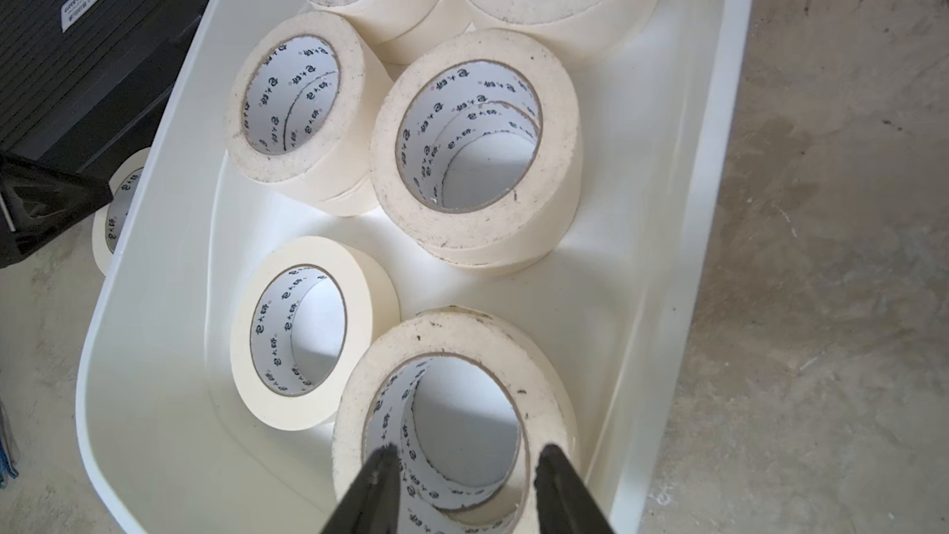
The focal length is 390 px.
Query: Would moving the gripper 4 cm in its pointing direction leave it still before the white storage box @ (x=214, y=487)?
a: Yes
b: No
Result: a
Query: How far off is the art tape @ (x=310, y=86) from whoever took this picture?
a: 95 cm
b: 54 cm
c: 31 cm
Result: c
Query: Teleop check: in the wrist view, should I jog up or down to line up with the art tape @ (x=310, y=86), and how far?
a: down by 5 cm
b: up by 5 cm
Result: b
Query: Find the gripper displacement, left-right and up-down in the camera view, that aligns it with the white storage box @ (x=214, y=487).
a: left by 16 cm / down by 15 cm
b: right by 16 cm / up by 15 cm
c: right by 16 cm / down by 15 cm
d: left by 16 cm / up by 15 cm
Result: a
Query: Along the gripper's forward direction, how far do the fingertips have left to the cream-beige masking tape roll @ (x=291, y=389)?
a: 26 cm
b: 53 cm
c: 13 cm
d: 6 cm
Result: c
Query: Does the art tape @ (x=310, y=86) appear on the left or right relative to the tool tip?
a: left
b: right
Result: a
